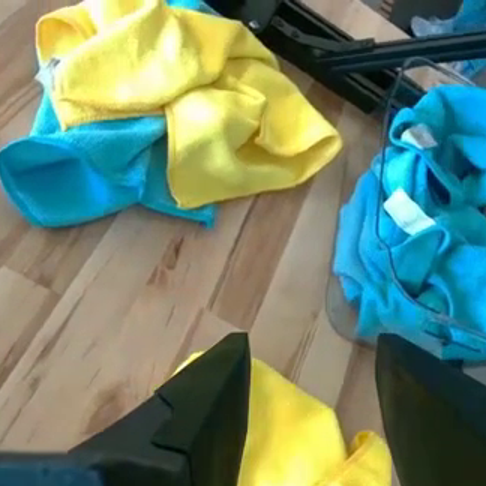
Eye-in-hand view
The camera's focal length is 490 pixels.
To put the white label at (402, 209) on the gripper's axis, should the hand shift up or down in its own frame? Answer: Move down.
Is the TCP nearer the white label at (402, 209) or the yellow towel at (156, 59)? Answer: It would be the white label.
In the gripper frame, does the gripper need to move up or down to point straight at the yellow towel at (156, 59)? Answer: Go up.
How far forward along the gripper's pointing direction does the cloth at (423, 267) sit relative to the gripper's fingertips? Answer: I'd say 25.2 cm.
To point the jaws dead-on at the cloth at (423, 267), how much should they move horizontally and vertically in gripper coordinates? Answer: Move the gripper 10.2 cm to the right and 6.6 cm down.
